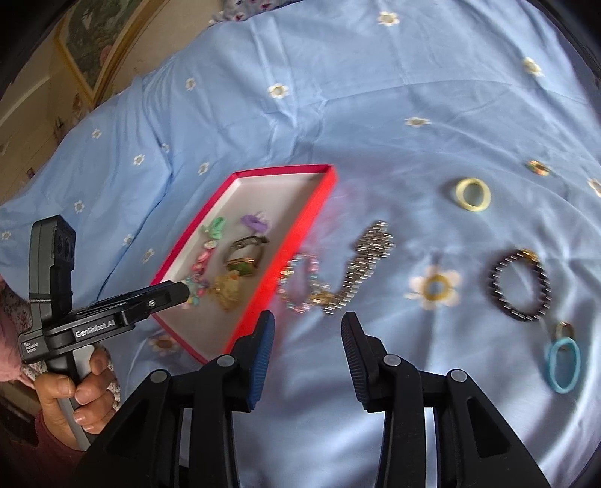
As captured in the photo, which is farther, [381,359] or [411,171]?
[411,171]

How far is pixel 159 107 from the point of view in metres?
0.598

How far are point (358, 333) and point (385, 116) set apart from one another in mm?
420

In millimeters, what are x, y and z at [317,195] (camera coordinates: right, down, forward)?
(15, -76, 276)

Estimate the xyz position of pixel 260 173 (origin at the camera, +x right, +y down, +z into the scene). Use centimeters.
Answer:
(-7.7, -14.4, 37.4)

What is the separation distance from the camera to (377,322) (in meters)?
0.170

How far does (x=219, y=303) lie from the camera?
26.0 cm

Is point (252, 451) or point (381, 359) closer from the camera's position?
point (381, 359)

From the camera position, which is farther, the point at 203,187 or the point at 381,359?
the point at 203,187

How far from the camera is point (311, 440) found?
120 mm

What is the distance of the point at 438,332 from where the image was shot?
14.3cm

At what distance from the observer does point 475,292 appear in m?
0.148

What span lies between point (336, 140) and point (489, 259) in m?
0.322

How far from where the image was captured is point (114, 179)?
0.607 m

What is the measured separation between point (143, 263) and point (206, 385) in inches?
21.71

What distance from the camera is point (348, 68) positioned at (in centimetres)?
37.4

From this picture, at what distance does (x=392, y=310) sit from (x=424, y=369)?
2.23 inches
